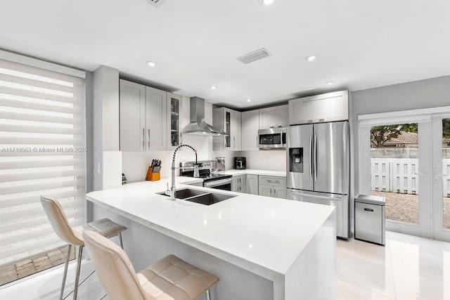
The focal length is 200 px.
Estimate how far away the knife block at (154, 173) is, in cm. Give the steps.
Edge pixels: (146, 173), (160, 173)
Actual size ~ 22.6 cm
Size in pixels = 160 - 146 = 14 px
Depth = focal length * actual size / size in pixels = 200 * 22.6 / 14 = 322.9 cm
